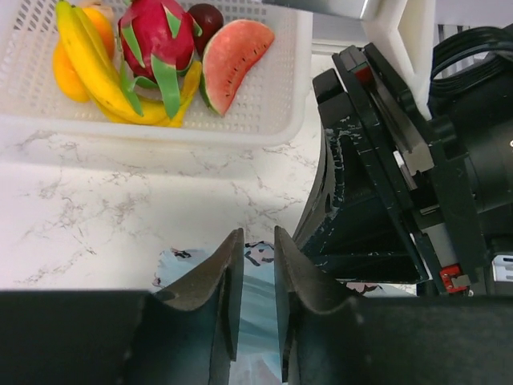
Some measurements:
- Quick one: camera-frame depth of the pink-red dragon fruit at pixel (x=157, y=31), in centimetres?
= 35.4
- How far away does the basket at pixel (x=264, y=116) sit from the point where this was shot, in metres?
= 0.430
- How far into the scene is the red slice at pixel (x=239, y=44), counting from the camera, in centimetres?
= 42.0
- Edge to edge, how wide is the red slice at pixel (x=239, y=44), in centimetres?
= 6.3
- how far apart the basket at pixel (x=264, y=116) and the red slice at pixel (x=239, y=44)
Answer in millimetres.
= 102
